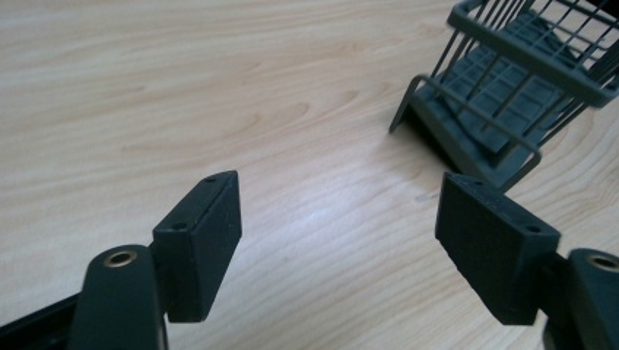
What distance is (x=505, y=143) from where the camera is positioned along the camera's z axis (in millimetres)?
210

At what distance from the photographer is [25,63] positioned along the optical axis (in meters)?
0.25

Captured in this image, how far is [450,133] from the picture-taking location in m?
0.22

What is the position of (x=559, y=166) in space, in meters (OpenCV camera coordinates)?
(0.210, -0.006, 0.261)

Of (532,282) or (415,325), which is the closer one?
(532,282)

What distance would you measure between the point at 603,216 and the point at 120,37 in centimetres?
42.2

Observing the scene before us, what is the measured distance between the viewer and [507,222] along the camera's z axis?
68mm

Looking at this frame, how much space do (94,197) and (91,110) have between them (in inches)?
3.02

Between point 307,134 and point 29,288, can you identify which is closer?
point 29,288

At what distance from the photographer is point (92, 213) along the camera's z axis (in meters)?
0.19

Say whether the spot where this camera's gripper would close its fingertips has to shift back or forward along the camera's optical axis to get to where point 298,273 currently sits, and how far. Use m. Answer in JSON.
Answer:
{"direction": "forward", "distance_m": 0.072}

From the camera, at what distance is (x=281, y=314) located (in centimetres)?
17.0

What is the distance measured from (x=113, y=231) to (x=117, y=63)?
15.4 centimetres

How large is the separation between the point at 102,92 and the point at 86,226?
11.4cm

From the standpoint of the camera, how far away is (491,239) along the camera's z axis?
0.239 feet

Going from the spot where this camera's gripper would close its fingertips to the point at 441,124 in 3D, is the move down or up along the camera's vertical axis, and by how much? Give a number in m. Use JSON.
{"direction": "up", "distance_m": 0.041}

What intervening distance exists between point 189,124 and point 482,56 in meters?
0.25

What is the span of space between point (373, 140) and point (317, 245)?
10.1 cm

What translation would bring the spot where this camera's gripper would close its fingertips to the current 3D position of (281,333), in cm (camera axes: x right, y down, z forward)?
(-2.5, 7.7, 5.2)

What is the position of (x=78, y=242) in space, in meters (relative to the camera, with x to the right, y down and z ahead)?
(-0.129, 0.038, 0.175)

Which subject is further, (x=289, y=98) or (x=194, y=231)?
(x=289, y=98)

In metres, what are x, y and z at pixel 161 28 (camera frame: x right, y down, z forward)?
(-0.138, -0.137, 0.295)

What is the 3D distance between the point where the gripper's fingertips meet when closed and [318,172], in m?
0.11

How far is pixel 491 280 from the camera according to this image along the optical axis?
7.3 cm

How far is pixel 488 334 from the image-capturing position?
0.18m

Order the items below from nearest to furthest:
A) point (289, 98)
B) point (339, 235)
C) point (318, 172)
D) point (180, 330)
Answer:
1. point (180, 330)
2. point (339, 235)
3. point (318, 172)
4. point (289, 98)

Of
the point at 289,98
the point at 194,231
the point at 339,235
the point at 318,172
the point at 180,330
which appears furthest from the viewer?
the point at 289,98
